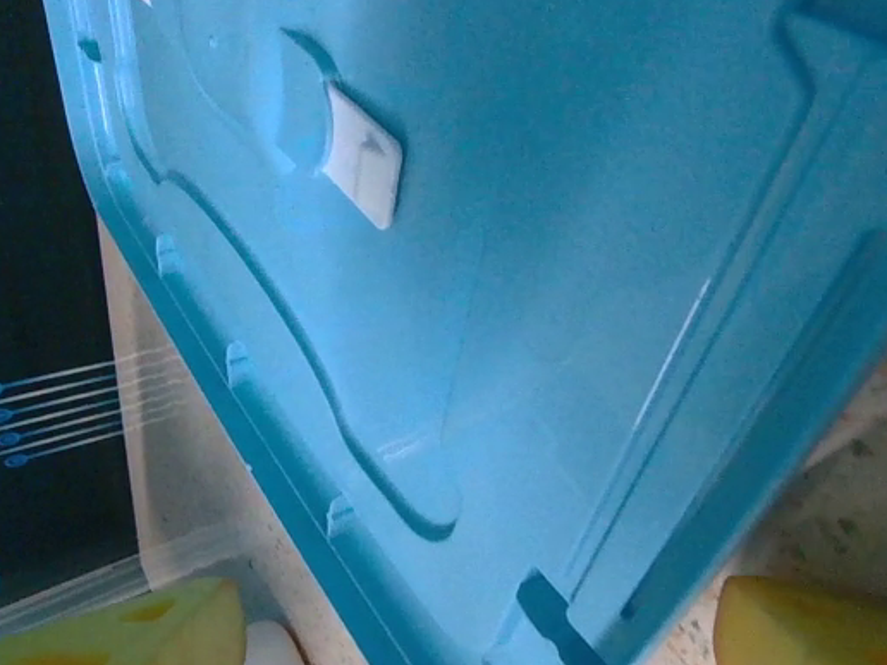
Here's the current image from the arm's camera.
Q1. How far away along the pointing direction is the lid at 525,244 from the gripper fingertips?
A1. 0.034 metres

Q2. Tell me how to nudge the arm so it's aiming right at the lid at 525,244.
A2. 0.007 metres right; 0.042 metres up

